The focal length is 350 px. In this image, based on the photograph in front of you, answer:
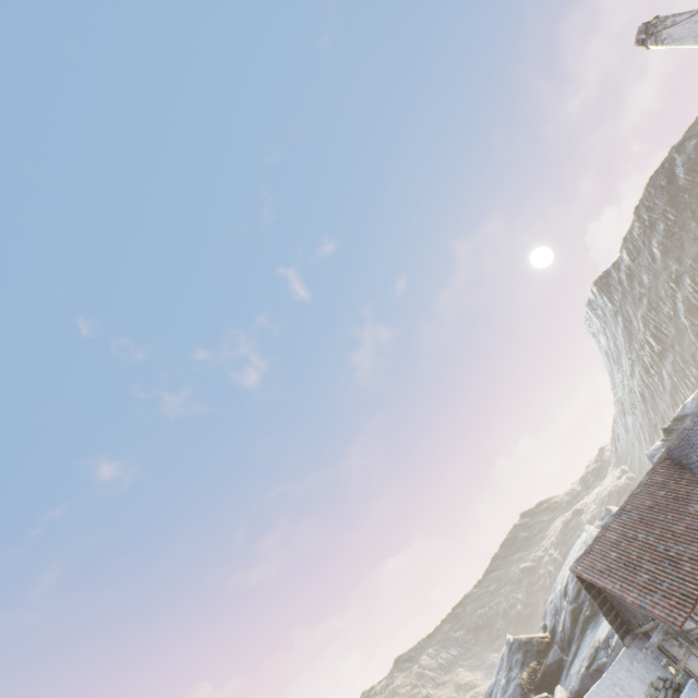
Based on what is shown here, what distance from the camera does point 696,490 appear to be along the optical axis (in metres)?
15.2

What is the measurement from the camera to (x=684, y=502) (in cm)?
1505

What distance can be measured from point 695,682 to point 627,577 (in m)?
5.59

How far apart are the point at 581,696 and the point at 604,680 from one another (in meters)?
10.2

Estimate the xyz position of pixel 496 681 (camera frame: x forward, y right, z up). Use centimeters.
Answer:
(2959, 1253, -2816)

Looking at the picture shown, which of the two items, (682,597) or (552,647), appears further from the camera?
(552,647)

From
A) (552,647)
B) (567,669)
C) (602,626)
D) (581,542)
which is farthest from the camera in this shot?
(581,542)

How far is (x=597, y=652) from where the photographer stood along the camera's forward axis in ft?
71.9

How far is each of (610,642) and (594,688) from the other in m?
7.44

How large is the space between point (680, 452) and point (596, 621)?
57.7ft

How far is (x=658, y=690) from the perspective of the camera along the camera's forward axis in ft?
48.5

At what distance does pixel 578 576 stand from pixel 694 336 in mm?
90587

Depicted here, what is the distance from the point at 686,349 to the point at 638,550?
302 feet

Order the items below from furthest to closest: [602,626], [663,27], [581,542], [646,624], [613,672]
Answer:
1. [581,542]
2. [602,626]
3. [613,672]
4. [646,624]
5. [663,27]

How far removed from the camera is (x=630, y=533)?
1529 centimetres

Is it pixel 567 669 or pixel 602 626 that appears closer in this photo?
pixel 602 626

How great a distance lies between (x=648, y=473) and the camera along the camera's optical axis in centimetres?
1738

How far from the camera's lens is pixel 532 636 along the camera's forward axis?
29844 mm

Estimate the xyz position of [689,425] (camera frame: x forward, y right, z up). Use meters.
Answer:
(15.58, 15.21, -3.43)

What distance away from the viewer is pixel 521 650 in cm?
2883

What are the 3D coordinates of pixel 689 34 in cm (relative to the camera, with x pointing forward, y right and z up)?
(970, 947, 874)

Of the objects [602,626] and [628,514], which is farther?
[602,626]

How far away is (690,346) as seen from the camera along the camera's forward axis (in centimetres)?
7800
